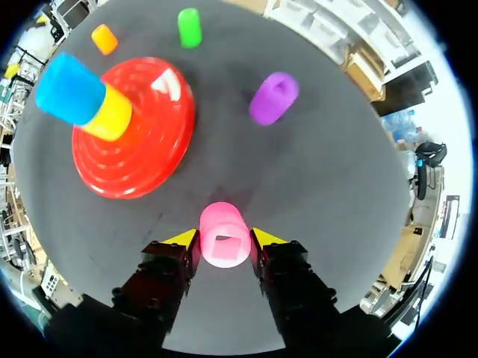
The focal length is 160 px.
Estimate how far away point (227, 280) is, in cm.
16.3
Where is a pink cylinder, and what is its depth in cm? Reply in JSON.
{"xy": [228, 251], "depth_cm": 10.4}
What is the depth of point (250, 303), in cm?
16.5
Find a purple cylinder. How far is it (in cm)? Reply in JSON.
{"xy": [278, 92], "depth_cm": 11.6}
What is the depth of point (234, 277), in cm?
16.4
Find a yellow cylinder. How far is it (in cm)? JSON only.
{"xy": [110, 122], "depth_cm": 11.0}
